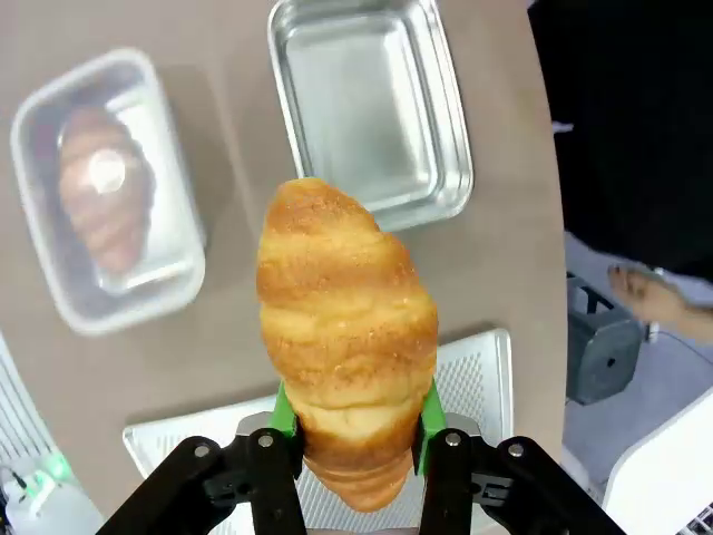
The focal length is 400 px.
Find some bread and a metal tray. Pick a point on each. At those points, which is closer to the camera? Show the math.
Bread: pixel (350, 320), depth ~ 10.3 cm
Metal tray: pixel (370, 99), depth ~ 31.7 cm
Depths: 10.3 < 31.7
Closer: bread
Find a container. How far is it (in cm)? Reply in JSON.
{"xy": [105, 184], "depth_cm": 26.1}
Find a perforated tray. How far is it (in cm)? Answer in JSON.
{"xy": [474, 381], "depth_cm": 40.1}
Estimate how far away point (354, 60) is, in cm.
30.5
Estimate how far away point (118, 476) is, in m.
0.361
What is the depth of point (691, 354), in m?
1.704
